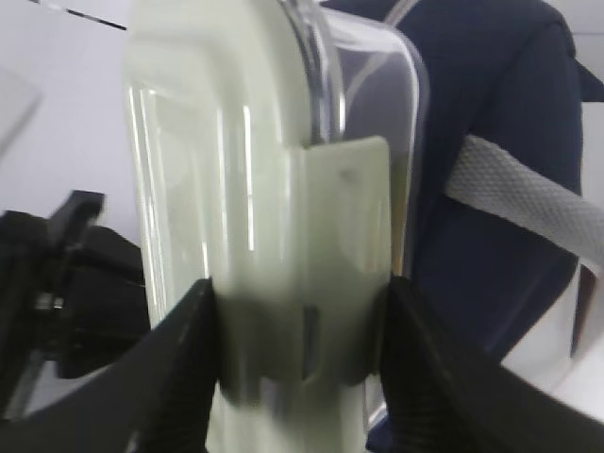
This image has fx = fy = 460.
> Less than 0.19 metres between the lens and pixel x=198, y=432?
Yes.
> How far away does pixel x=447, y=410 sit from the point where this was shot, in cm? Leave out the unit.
6.8
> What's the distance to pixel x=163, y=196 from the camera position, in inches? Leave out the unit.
4.9
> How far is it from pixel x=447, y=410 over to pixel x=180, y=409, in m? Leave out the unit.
0.043
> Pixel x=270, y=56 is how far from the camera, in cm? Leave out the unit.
8.5
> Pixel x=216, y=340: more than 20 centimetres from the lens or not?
No.
